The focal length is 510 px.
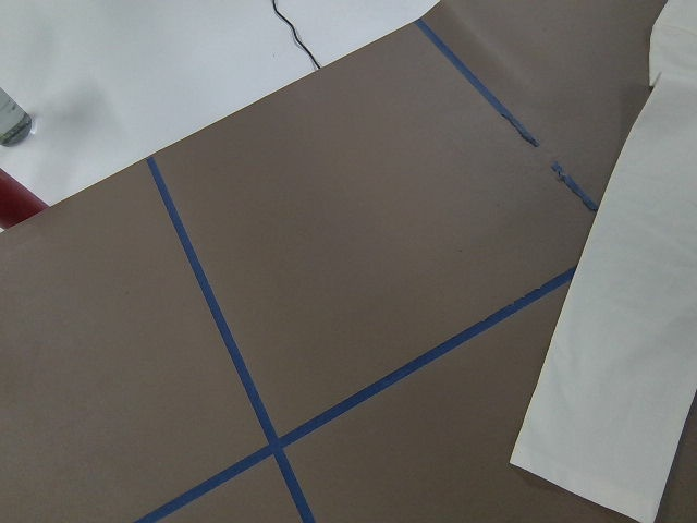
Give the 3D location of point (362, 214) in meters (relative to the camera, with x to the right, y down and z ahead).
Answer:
(0.015, -0.057, 0.570)

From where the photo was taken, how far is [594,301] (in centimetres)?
49.4

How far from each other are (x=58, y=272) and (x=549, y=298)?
0.547 metres

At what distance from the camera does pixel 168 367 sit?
0.524 meters

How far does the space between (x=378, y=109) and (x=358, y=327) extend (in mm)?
281

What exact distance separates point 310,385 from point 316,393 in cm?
1.0

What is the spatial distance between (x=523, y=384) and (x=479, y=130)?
0.972 ft

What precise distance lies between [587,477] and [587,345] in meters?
0.117

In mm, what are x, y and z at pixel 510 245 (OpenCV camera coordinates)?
(168, -20, 530)

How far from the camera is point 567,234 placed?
1.725 ft

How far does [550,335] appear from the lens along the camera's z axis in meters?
0.486

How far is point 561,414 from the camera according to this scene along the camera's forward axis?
1.494 feet

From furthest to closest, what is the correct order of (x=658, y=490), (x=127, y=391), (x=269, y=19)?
(x=269, y=19)
(x=127, y=391)
(x=658, y=490)

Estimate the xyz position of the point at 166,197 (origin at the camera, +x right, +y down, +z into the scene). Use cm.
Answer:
(-22.3, -8.1, 61.7)

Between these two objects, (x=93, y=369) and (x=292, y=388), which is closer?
(x=292, y=388)

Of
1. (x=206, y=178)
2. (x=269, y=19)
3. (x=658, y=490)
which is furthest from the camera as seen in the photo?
(x=269, y=19)

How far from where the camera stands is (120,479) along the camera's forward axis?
19.03 inches

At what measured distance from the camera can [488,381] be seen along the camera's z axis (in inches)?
18.73

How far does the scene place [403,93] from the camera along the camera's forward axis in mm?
634

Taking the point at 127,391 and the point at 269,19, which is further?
the point at 269,19

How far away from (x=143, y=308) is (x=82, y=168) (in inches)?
14.38

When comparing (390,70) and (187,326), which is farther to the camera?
(390,70)

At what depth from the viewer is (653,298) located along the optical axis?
0.487 m
